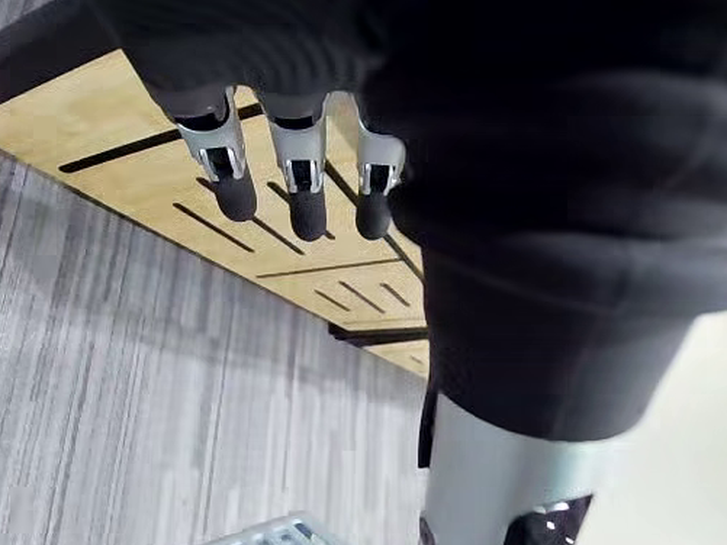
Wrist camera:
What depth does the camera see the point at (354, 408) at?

1.522 metres.

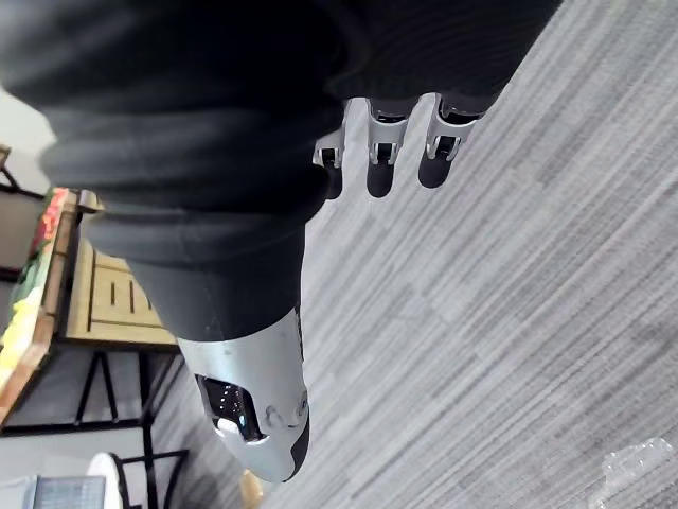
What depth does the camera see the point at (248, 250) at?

0.061 metres.

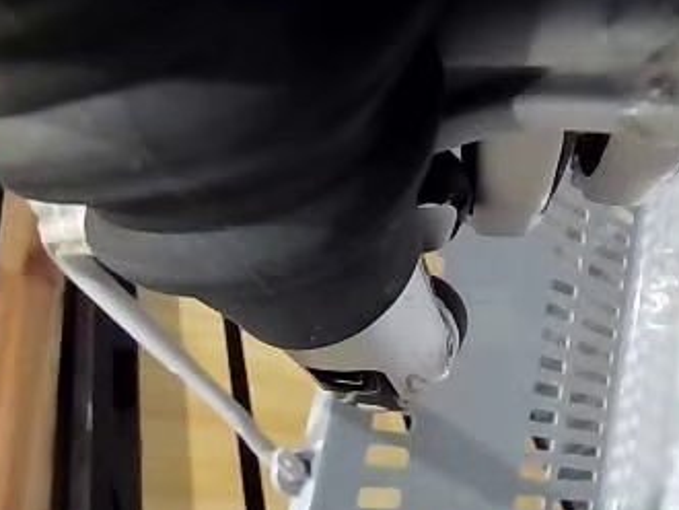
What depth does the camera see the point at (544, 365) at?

0.276 metres.

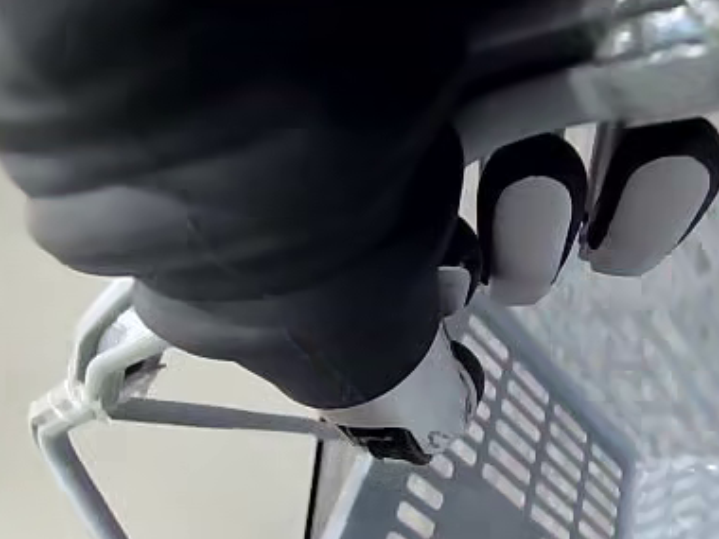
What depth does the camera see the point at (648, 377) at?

0.283 metres.

